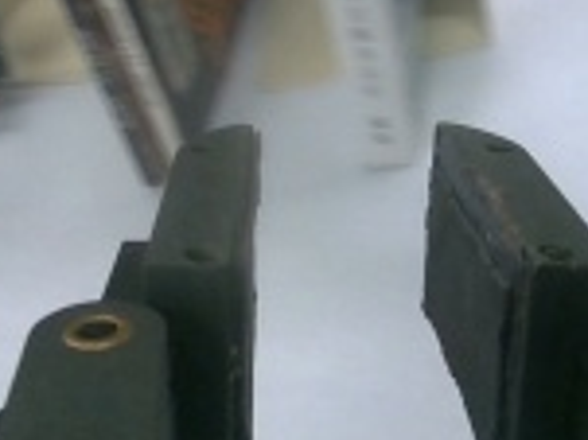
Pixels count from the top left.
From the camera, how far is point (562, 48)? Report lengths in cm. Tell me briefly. The z-distance from the camera to point (562, 48) is 27.2 centimetres.
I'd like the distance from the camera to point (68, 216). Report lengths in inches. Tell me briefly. Point (68, 216) lies at roughly 11.5 inches from the camera.
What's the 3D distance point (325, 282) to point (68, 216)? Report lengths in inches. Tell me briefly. distance from point (325, 282) to point (68, 216) is roughly 4.1 inches
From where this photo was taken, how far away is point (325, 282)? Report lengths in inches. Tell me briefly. In this image, the depth of point (325, 282) is roughly 9.4 inches.
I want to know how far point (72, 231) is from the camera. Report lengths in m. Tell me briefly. Along the camera's viewing axis, point (72, 231) is 0.286 metres out.
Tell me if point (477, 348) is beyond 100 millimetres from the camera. No.
